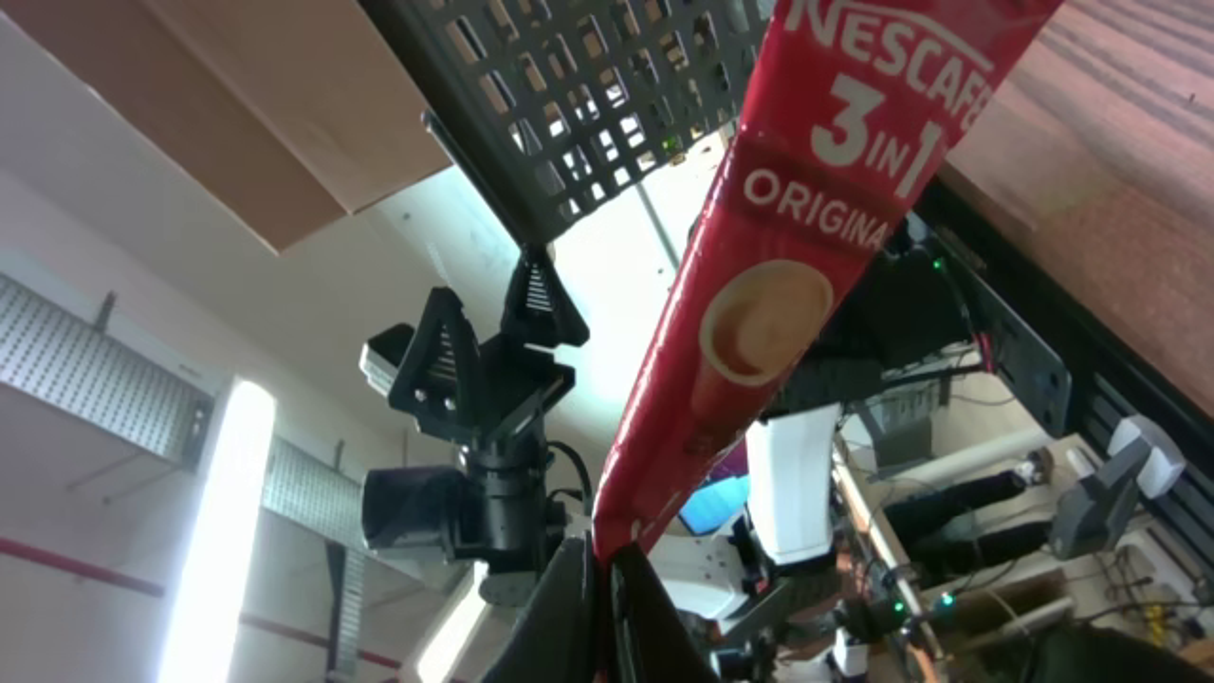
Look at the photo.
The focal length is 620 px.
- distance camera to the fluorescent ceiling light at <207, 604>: 1693 mm
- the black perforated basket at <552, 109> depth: 408 mm
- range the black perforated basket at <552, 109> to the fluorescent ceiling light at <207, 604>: 1889 mm
